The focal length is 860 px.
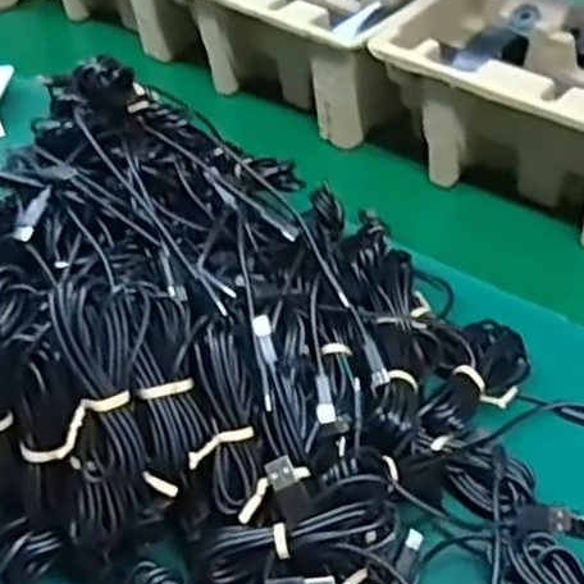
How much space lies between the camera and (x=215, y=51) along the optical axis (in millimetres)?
734

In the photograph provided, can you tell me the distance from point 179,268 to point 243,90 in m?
0.396

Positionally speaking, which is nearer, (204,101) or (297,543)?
(297,543)

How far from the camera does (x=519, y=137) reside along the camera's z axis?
2.000 ft

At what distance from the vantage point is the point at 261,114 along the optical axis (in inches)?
29.80

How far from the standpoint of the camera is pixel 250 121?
760 mm

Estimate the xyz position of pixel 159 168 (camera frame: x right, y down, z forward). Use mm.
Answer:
(-72, -68, 459)

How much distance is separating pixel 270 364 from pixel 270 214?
3.48 inches

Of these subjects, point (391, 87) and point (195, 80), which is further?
point (195, 80)

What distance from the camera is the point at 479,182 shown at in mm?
658

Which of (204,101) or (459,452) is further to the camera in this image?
(204,101)

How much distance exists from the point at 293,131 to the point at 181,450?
404 mm

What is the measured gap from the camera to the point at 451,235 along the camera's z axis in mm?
659

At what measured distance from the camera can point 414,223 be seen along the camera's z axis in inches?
26.46

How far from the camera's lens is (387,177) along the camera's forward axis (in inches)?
26.96

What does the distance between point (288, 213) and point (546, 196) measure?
0.245 m

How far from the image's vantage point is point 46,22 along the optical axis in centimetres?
92.2

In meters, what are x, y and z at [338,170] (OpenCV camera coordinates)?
(0.039, -0.101, 0.703)

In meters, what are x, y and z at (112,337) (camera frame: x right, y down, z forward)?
(-0.077, 0.019, 0.369)

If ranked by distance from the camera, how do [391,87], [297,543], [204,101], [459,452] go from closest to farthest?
[297,543]
[459,452]
[391,87]
[204,101]

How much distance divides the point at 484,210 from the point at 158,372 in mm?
347

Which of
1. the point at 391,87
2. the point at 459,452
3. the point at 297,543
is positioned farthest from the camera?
the point at 391,87

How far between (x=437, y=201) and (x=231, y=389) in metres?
0.315
